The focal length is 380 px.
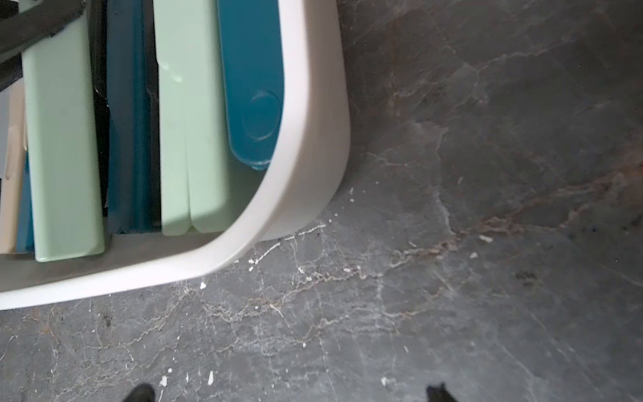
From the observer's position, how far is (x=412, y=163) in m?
0.161

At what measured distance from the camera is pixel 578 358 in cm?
13.3

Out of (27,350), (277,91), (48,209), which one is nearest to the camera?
(277,91)

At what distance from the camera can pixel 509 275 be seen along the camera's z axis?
0.469 feet

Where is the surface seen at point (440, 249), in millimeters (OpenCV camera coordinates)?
(46, 17, 154)

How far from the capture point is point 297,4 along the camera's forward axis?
0.339 ft

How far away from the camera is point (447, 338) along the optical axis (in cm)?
15.1

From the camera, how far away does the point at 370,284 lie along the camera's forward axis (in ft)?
0.545

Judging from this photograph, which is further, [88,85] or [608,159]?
[88,85]

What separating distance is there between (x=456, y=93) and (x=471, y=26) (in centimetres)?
2.5

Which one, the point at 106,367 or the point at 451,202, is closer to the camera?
the point at 451,202

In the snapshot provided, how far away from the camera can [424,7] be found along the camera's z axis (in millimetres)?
162

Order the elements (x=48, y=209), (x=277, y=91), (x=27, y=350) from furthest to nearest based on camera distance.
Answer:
(x=27, y=350)
(x=48, y=209)
(x=277, y=91)

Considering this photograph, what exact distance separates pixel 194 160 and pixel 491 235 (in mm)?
114

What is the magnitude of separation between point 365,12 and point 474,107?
0.213 feet

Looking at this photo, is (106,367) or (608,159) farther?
(106,367)

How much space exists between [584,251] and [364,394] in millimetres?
96

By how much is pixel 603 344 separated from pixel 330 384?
10.1 centimetres

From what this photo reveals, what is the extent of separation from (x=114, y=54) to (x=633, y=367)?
25.8 cm

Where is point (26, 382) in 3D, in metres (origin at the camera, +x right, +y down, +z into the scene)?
(-0.231, 0.132, 0.288)

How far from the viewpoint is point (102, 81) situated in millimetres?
211

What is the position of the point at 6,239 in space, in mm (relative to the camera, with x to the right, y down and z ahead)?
(-209, 23, 241)

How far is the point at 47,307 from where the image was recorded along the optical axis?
28.1cm
